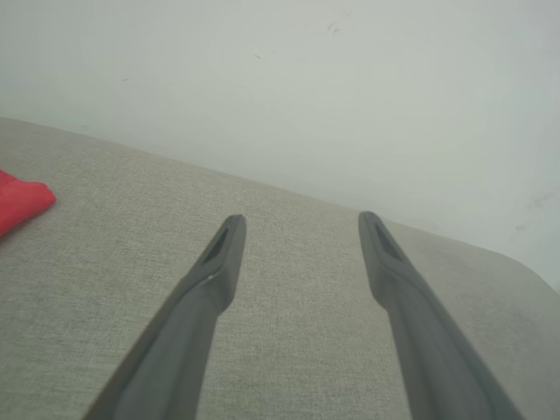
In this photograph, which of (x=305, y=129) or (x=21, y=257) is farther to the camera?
(x=305, y=129)

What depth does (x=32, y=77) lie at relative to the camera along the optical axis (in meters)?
0.513

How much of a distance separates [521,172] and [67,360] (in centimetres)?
90.6

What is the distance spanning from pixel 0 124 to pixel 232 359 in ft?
1.365

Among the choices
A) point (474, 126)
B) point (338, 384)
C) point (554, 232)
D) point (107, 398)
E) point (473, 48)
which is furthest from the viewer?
point (554, 232)

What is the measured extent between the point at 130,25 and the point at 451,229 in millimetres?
847

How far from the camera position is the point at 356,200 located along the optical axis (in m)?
0.673

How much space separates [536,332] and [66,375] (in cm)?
53.1

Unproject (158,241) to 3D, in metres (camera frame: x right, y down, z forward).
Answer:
(-0.113, 0.029, 0.282)

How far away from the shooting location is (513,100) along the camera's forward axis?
555 millimetres

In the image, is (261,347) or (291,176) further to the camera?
(291,176)

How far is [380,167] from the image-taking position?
0.628 meters

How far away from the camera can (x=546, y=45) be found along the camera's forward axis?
49.4cm

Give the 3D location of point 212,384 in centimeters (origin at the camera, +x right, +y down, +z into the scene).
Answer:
(-4.4, 11.6, 19.7)

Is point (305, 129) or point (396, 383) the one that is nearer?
point (396, 383)

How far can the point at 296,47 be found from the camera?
1.627 ft

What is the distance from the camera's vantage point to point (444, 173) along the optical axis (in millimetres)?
645

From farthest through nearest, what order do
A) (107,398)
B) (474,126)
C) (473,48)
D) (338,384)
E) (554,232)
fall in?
(554,232) > (474,126) > (473,48) > (338,384) > (107,398)

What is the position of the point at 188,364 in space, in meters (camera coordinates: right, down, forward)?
(-0.020, 0.035, 0.067)

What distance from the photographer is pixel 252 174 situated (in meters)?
0.623

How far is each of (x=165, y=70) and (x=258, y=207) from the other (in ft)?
1.045

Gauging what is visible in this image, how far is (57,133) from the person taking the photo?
1.322ft

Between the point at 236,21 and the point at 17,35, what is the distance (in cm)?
35.7
